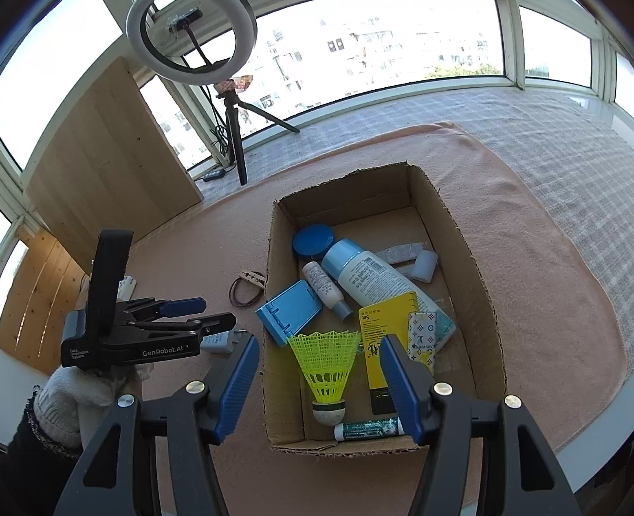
### Point column 113, row 369 — depth? I need it in cm. Say it as you would aloud.
thirteen centimetres

### How far do you reckon point column 505, row 394 is from point column 245, row 189? I need it in cm. Say it as you would aloud.
forty-eight centimetres

### For point column 245, row 189 and point column 375, row 267, whose distance to the camera is larger?
point column 245, row 189

